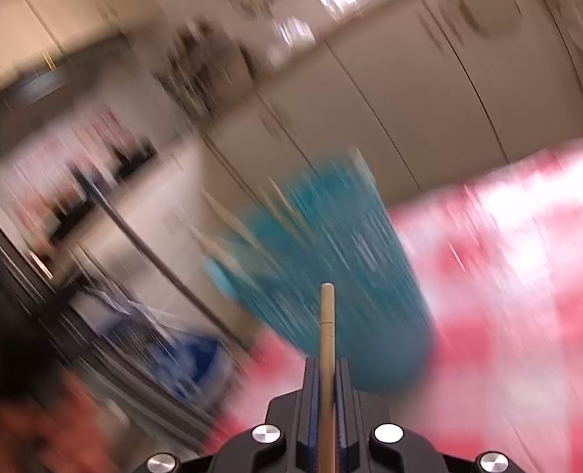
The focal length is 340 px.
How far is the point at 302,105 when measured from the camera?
1242mm

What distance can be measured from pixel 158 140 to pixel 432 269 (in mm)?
2019

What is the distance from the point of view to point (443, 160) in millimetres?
1137

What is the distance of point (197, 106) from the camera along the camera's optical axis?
1881 mm

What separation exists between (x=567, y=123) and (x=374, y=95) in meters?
0.69

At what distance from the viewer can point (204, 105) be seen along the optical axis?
1.88 metres

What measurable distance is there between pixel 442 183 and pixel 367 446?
1288 mm

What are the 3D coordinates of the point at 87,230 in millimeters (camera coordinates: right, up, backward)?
(-721, 47, -1027)

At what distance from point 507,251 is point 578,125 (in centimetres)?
99.8

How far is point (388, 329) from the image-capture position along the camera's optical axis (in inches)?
8.44

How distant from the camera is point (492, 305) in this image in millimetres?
234

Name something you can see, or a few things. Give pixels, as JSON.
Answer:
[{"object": "held chopstick", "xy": [327, 412]}]

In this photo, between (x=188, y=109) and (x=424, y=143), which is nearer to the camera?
(x=424, y=143)

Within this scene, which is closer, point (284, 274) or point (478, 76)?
point (284, 274)

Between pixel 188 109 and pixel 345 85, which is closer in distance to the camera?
pixel 345 85

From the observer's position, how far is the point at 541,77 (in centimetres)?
76.0

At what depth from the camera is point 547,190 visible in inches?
10.98

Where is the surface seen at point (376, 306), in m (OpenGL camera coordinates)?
(0.054, -0.044, -0.206)
